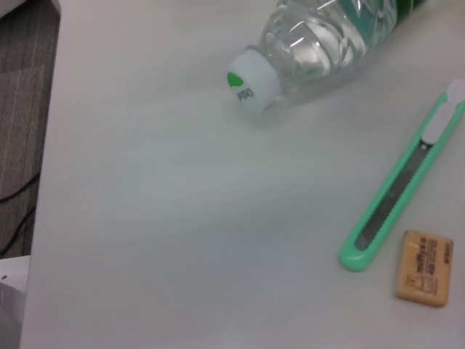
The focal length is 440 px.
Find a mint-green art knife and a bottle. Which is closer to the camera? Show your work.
Mint-green art knife: at (359, 250), depth: about 22.3 cm
Bottle: at (312, 38), depth: about 24.9 cm
Compare the depths: 22.3 < 24.9
Answer: mint-green art knife
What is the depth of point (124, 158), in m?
0.274
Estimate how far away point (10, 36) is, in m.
1.372
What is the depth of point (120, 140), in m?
0.281
